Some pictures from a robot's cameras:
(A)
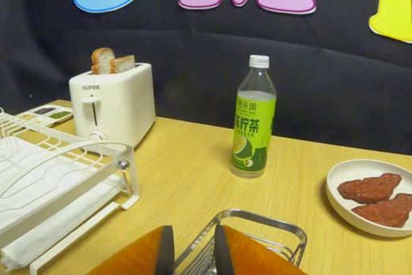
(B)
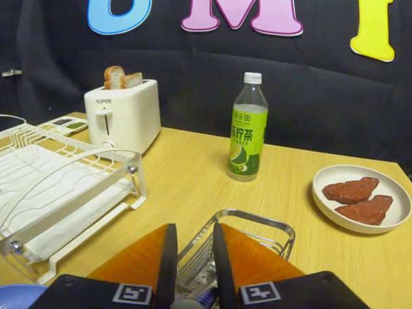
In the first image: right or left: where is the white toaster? left
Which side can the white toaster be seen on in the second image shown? left
